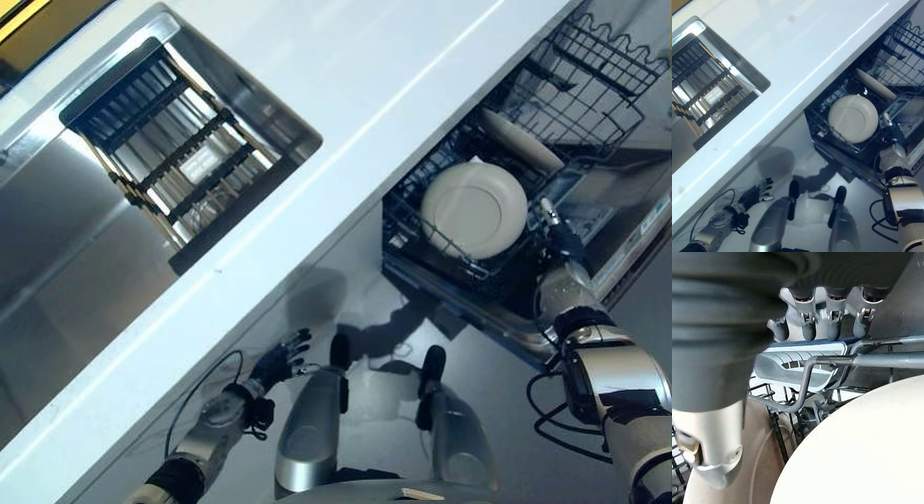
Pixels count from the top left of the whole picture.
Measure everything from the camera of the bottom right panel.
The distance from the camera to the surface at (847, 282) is 0.080 meters.
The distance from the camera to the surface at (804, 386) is 0.151 meters.
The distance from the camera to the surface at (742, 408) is 0.080 meters.
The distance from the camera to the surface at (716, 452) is 0.084 meters.
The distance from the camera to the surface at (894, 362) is 0.093 meters.
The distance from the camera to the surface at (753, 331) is 0.060 meters.
